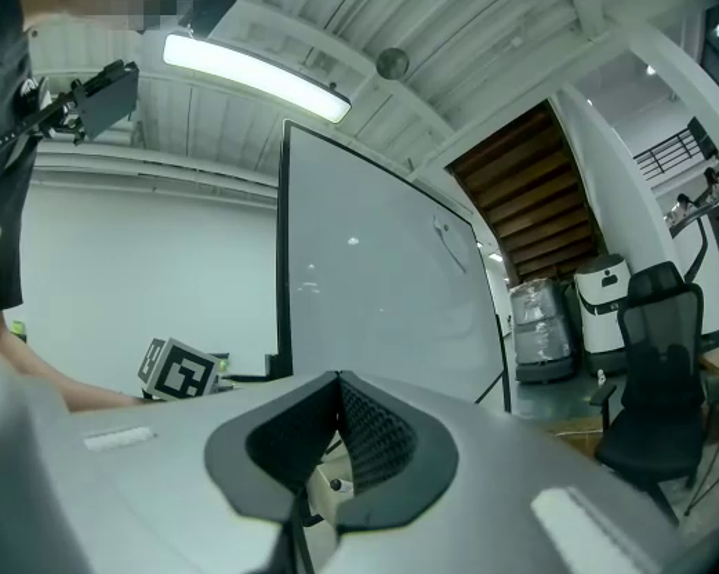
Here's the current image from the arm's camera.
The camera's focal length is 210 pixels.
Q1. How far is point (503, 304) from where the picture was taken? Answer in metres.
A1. 5.264 metres

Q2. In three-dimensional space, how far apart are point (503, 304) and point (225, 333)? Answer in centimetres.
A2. 630.6 centimetres

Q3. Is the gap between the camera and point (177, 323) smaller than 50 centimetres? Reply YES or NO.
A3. NO

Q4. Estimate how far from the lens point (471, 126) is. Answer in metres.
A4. 1.384 metres

